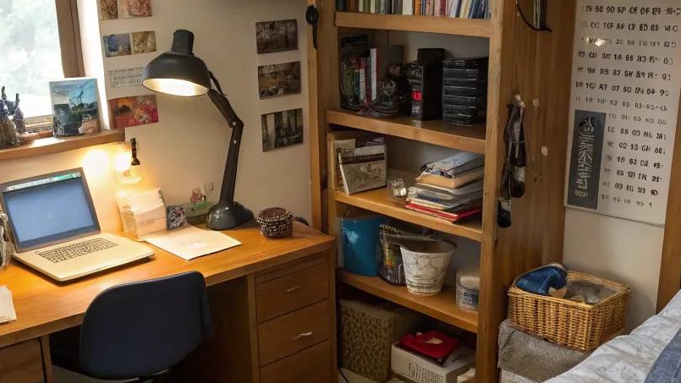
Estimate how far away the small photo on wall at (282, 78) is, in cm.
327.7
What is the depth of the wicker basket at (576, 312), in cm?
247.7
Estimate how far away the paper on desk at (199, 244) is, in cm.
277.7
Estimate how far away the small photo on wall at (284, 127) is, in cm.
333.0
